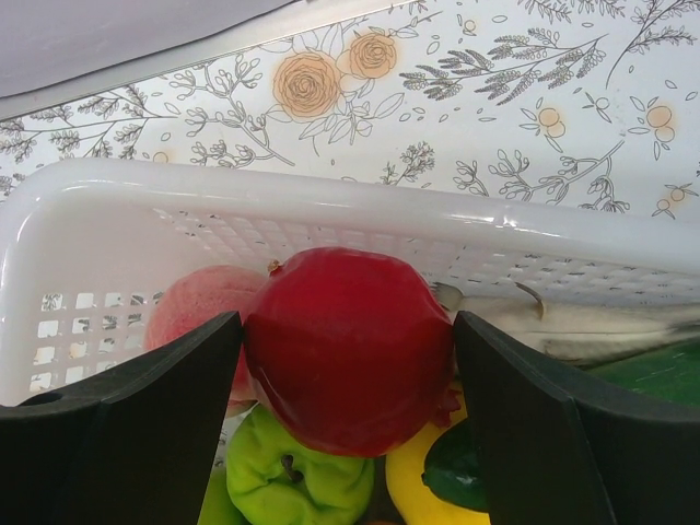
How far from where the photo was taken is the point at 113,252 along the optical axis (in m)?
0.173

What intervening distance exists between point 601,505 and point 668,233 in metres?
0.099

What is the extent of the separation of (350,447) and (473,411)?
4.0cm

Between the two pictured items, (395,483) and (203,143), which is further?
(203,143)

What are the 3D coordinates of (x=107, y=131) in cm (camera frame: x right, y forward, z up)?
(-14.7, 25.7, 8.2)

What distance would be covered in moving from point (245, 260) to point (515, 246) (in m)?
0.124

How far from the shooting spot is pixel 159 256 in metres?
0.191

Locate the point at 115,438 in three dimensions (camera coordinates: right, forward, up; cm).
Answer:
(-3.9, 7.1, -2.9)

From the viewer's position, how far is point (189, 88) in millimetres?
253

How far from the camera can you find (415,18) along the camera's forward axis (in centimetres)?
24.2

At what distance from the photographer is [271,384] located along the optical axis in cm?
13.8

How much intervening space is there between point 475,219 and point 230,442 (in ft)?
0.462

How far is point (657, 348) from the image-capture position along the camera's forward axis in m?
0.146

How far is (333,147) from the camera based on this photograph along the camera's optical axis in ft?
0.804

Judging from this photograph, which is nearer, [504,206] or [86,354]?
[504,206]

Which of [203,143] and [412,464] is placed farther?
[203,143]

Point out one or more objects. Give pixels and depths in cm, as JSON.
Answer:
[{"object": "red fruit", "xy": [345, 329], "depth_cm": 12.9}, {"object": "green apple", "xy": [295, 481], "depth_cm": 17.4}]

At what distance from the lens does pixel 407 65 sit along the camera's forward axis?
242mm
